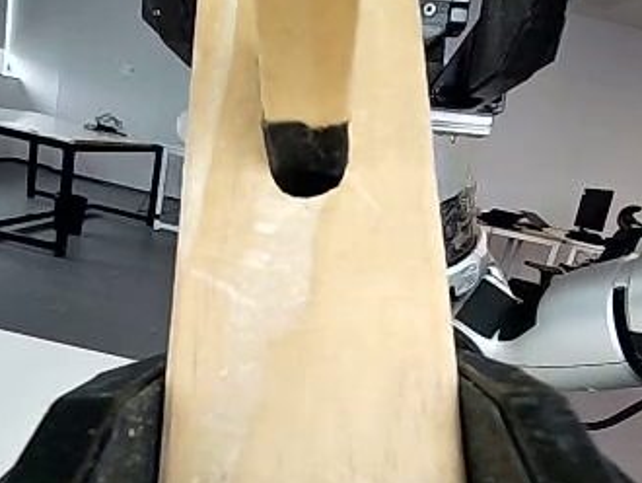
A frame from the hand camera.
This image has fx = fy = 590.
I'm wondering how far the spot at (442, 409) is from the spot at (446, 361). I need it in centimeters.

0.7cm.

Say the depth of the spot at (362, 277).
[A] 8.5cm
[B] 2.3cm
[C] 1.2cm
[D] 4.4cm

A

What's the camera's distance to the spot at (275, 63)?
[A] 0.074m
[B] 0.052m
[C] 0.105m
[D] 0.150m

A

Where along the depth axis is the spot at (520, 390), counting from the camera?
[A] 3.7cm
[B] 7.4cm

B

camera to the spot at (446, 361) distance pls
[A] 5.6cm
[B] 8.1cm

B

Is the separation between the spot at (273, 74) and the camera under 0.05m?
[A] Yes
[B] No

B

